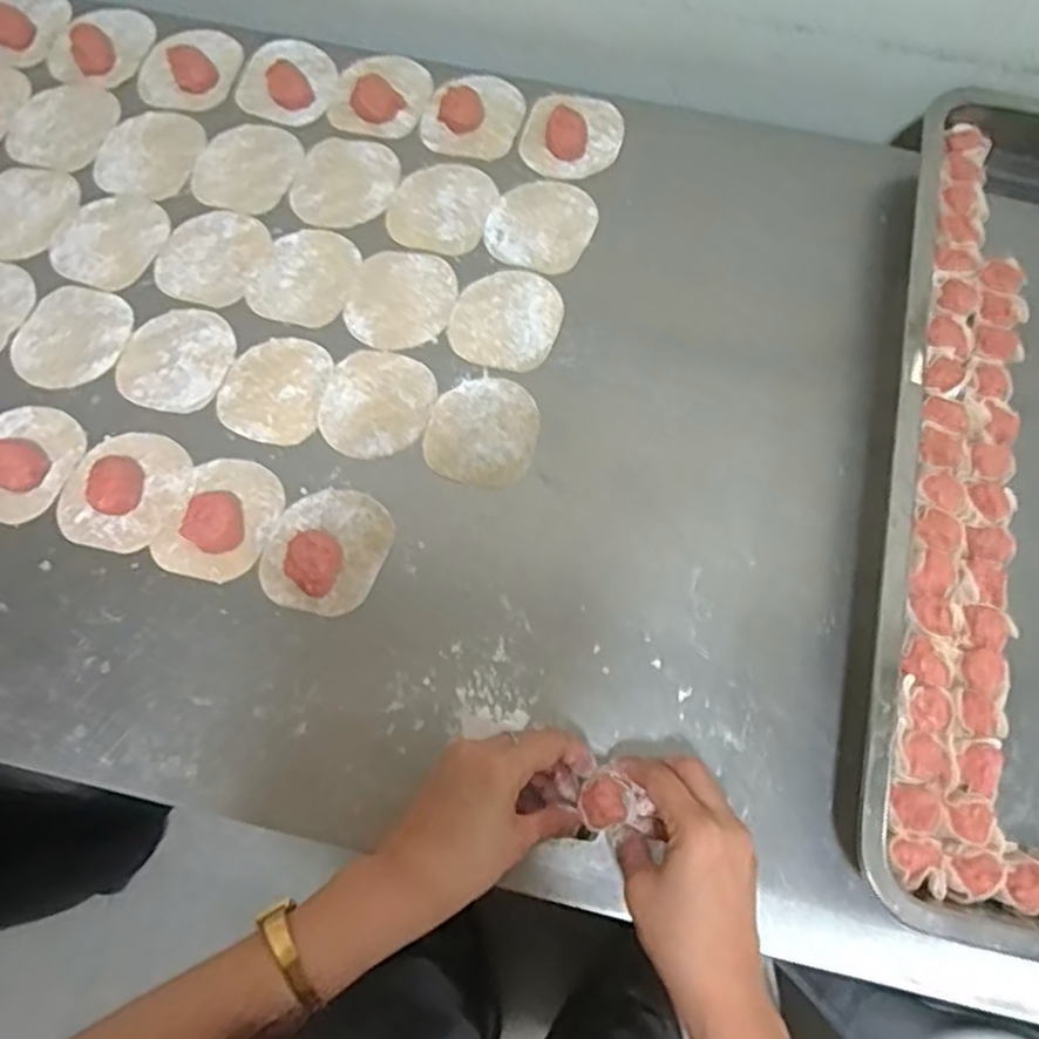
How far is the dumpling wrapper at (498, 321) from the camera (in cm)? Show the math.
Edges: (448, 321), (562, 321)
Actual span ≈ 8.5 cm
Span in the image = 562 - 448 = 114 px
Focal length ≈ 770 px
Distance = focal length · actual span / span in the image = 770 · 8.5 / 114 = 57.4 cm
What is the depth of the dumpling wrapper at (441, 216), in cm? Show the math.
Edges: (390, 200), (497, 200)
Actual span ≈ 8.5 cm
Span in the image = 497 - 390 = 107 px
Distance = focal length · actual span / span in the image = 770 · 8.5 / 107 = 61.2 cm
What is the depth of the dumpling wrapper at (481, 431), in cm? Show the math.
Edges: (424, 431), (539, 431)
Actual span ≈ 8.1 cm
Span in the image = 539 - 424 = 115 px
Distance = focal length · actual span / span in the image = 770 · 8.1 / 115 = 54.2 cm
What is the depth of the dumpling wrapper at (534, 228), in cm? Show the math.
Edges: (484, 227), (596, 227)
Actual span ≈ 8.8 cm
Span in the image = 596 - 484 = 112 px
Distance = focal length · actual span / span in the image = 770 · 8.8 / 112 = 60.5 cm
